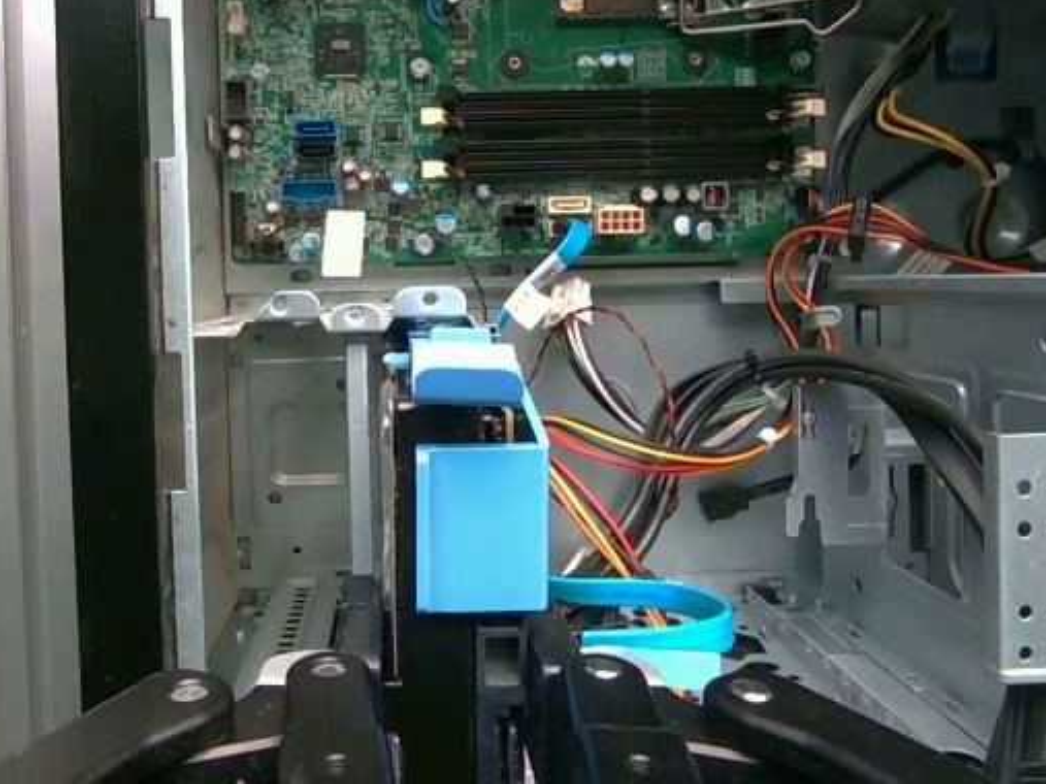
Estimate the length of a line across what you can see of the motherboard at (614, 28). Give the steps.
Real span: about 24.4 cm
Edges: (223, 28), (826, 28)
Span in the image = 826 - 223 = 603 px
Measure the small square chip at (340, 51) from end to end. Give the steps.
Real span: about 2.2 cm
Edges: (340, 23), (340, 77)
Span in the image = 77 - 23 = 54 px
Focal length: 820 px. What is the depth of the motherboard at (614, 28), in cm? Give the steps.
Distance from the camera = focal length * real span / span in the image = 820 * 24.4 / 603 = 33.2 cm
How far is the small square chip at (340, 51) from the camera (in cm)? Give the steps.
Distance from the camera = focal length * real span / span in the image = 820 * 2.2 / 54 = 33.4 cm
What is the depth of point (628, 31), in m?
0.34
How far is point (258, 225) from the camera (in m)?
0.34
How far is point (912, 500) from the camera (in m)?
0.34
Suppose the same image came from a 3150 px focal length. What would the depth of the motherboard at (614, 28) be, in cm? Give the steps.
Distance from the camera = focal length * real span / span in the image = 3150 * 24.4 / 603 = 127.5 cm
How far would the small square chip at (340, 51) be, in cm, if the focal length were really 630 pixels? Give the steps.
Distance from the camera = focal length * real span / span in the image = 630 * 2.2 / 54 = 25.7 cm
